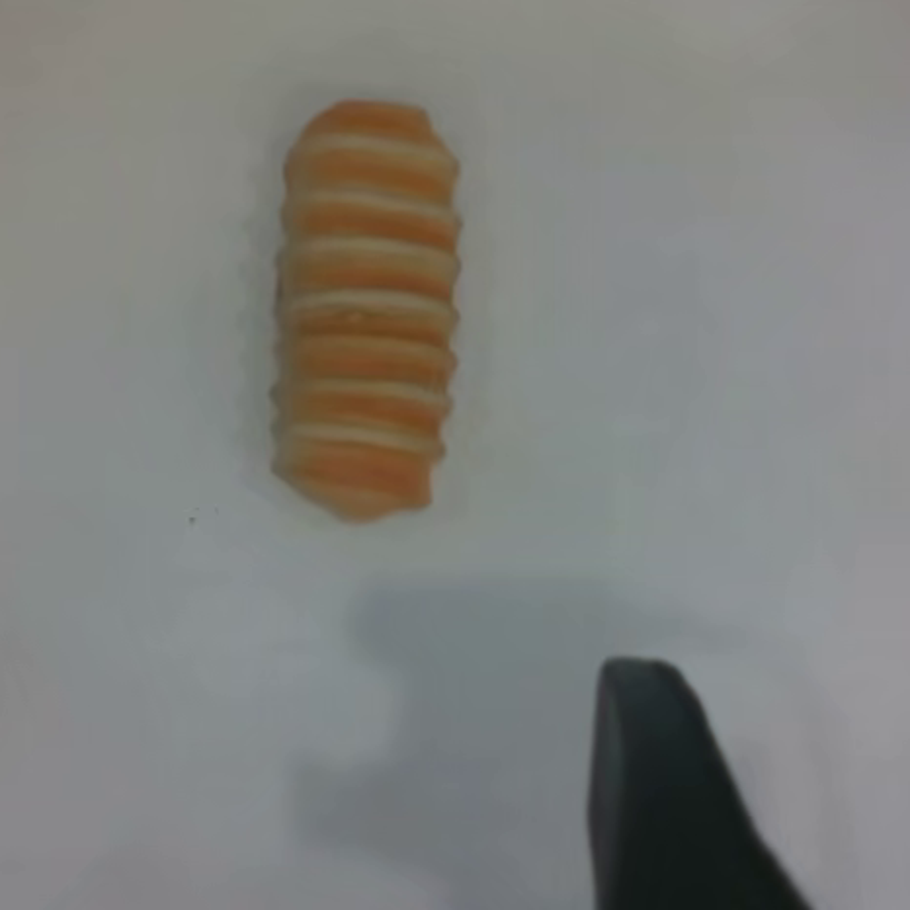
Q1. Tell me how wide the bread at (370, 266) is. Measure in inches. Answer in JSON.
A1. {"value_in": 2.4}

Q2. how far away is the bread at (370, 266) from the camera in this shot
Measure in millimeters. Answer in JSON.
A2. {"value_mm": 397}

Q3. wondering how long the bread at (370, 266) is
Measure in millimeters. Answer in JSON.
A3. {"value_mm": 146}

